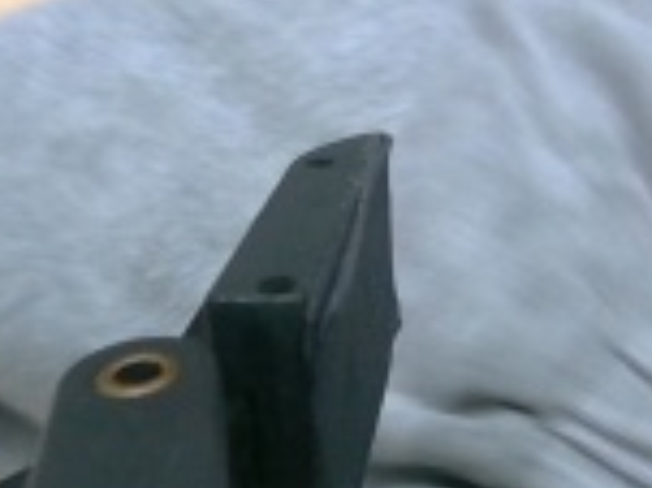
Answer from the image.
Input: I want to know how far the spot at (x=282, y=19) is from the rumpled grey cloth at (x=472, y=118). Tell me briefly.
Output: Estimated: 49 mm.
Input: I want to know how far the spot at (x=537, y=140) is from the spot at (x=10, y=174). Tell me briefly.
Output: Estimated: 106 mm.
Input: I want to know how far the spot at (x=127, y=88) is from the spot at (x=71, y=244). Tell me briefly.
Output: Estimated: 39 mm.
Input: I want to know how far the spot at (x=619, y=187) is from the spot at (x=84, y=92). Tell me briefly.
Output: Estimated: 115 mm.
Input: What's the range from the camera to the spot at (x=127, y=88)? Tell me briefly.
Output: The spot at (x=127, y=88) sits about 195 mm away.
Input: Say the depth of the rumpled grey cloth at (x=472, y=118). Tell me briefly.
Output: Looks like 208 mm.
